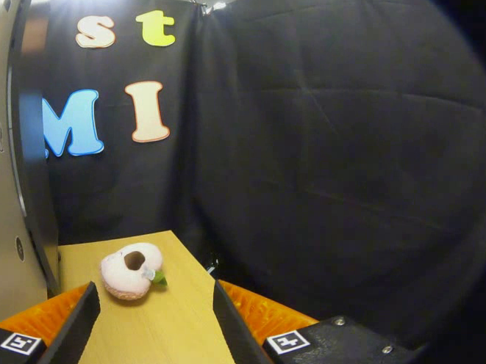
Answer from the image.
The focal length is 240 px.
which one is more distant the worktop @ (x=141, y=344) or pixel (x=169, y=33)
Reply in plain English.
=> From the camera's viewpoint, the farther of the worktop @ (x=141, y=344) and pixel (x=169, y=33) is pixel (x=169, y=33).
What's the length of the vector from the worktop @ (x=141, y=344) to pixel (x=248, y=83)? Use inches. Reply in plain English.
=> The worktop @ (x=141, y=344) and pixel (x=248, y=83) sit about 38.9 inches from each other.
Measured from the camera, is pixel (x=177, y=104) farther than pixel (x=68, y=309)?
=> yes
Tell me: pixel (x=193, y=216) or pixel (x=115, y=78), which is nearer the camera? Reply in plain English.
=> In the comparison between pixel (x=193, y=216) and pixel (x=115, y=78), the closer to the camera is pixel (x=115, y=78).
Between pixel (x=189, y=145) and pixel (x=248, y=83), which is nearer the lens? Reply in plain English.
=> Between pixel (x=248, y=83) and pixel (x=189, y=145), the lens is nearest to pixel (x=248, y=83).
